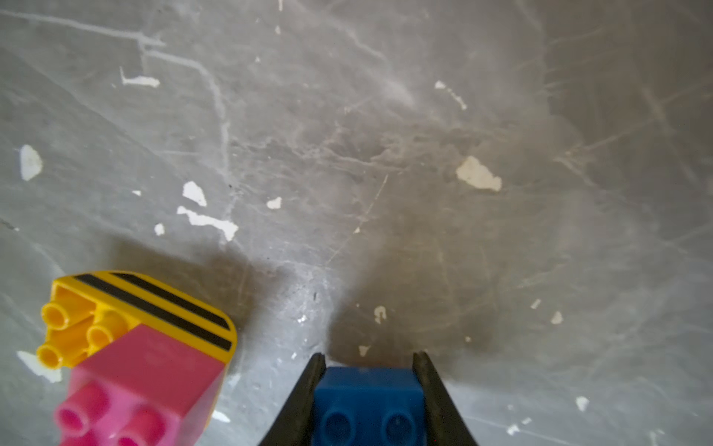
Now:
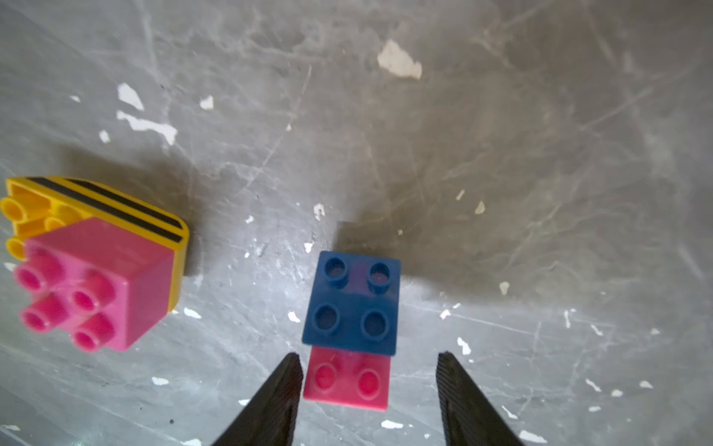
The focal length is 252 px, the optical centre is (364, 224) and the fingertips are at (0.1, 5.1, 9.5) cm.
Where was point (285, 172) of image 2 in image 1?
[347, 273]
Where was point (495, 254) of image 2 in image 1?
[572, 367]
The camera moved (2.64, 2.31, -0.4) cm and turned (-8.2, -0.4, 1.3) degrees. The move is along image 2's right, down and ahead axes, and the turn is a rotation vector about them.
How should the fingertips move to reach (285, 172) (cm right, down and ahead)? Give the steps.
In image 1: (347, 273)
Lens distortion: small
With the camera's turn undone = (347, 273) rotated by (8.2, 0.4, -1.3) degrees = (350, 237)
Shift in x = 350 - 285 = 65 px
Pixels from centre = 350 - 364 = -14 px
Depth = (focal length · move right - pixels from centre · move ahead) / shift = (252 · 2.64 - (-14) · (-0.4)) / 65 = (665.28 - 5.6) / 65 = 659.68 / 65 = 10.1 cm
Right of the camera = (x - centre x) · depth / focal length = (285 - 364) · 10.1 / 252 = -3.2 cm
Down from the camera = (y - centre y) · depth / focal length = (172 - 224) · 10.1 / 252 = -2.1 cm
From the fingertips = (right, down, depth) - fingertips = (-3.2, -2.1, 10.1) - (0.1, 5.1, 9.5) = (-3.3, -7.2, 0.6) cm
Is that point where the fingertips would close? no
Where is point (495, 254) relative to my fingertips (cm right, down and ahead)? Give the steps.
In image 1: (572, 367)
Lens distortion: small
With the camera's turn undone = (572, 367) rotated by (8.2, 0.4, -1.3) degrees = (564, 319)
Shift in x = 564 - 495 = 69 px
Pixels from centre = 564 - 364 = 200 px
Depth = (focal length · move right - pixels from centre · move ahead) / shift = (252 · 2.64 - 200 · (-0.4)) / 69 = (665.28 - (-80)) / 69 = 745.28 / 69 = 10.8 cm
Right of the camera = (x - centre x) · depth / focal length = (495 - 364) · 10.8 / 252 = 5.6 cm
Down from the camera = (y - centre y) · depth / focal length = (254 - 224) · 10.8 / 252 = 1.3 cm
From the fingertips = (right, down, depth) - fingertips = (5.6, 1.3, 10.8) - (0.1, 5.1, 9.5) = (5.5, -3.8, 1.3) cm
Is that point where the fingertips would close? no
